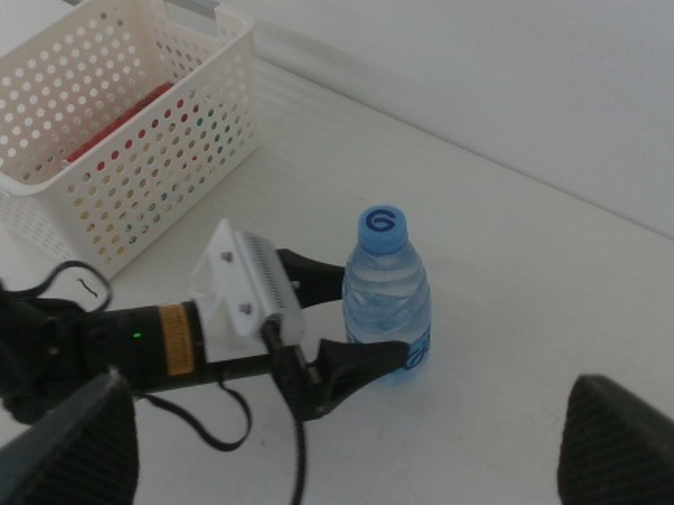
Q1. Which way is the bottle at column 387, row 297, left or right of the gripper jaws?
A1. right

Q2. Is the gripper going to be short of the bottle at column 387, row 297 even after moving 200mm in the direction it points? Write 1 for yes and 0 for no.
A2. 1

